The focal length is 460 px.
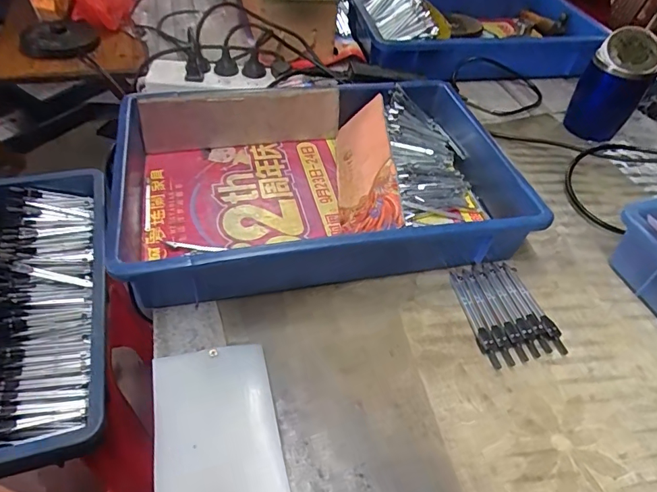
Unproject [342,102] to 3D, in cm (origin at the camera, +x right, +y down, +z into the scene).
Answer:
(1.8, -18.3, 59.1)

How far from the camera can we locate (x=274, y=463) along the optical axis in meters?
0.342

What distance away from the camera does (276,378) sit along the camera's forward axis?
0.399 m

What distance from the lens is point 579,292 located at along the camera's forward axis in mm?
493

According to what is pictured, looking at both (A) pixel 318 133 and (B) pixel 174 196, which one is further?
(A) pixel 318 133

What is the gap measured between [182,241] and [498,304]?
33.3 centimetres

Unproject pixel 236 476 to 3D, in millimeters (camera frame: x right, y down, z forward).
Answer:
(-67, 168, 335)

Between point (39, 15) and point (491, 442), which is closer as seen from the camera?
point (491, 442)

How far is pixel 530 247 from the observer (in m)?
0.533

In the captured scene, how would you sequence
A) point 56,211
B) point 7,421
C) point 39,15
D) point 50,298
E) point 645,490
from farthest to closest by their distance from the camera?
point 39,15 → point 56,211 → point 50,298 → point 7,421 → point 645,490

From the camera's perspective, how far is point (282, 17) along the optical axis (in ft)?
2.365

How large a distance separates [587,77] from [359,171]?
0.372 m

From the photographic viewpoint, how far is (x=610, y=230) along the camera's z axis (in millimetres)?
566

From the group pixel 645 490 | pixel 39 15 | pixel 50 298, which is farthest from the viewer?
pixel 39 15

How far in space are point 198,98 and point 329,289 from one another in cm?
27.3

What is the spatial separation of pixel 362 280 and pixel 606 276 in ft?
0.901

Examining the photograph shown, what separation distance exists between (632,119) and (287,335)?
0.630m

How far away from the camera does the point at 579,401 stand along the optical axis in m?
0.411

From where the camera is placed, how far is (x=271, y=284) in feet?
1.457

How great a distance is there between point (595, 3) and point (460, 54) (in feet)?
2.062

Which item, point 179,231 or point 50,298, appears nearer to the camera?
point 179,231

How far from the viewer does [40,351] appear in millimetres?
528

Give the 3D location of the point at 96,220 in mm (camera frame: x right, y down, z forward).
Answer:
(-335, -37, 667)
